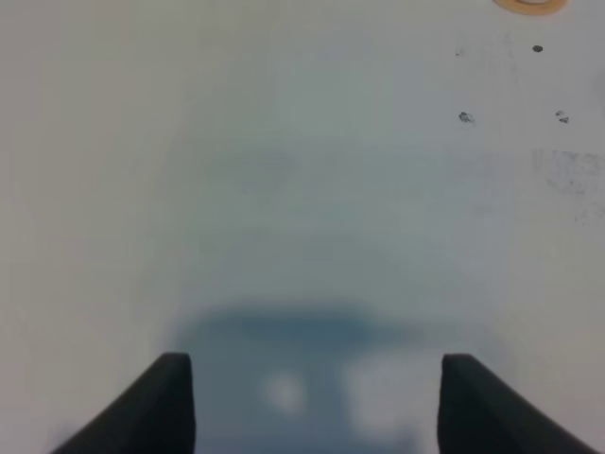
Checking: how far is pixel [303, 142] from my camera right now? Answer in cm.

approx. 39 cm

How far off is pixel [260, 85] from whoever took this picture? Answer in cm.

approx. 41 cm

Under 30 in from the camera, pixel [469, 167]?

yes

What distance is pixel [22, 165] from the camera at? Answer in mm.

approx. 363 mm

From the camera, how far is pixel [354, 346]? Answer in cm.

approx. 32 cm

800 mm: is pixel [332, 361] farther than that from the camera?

no

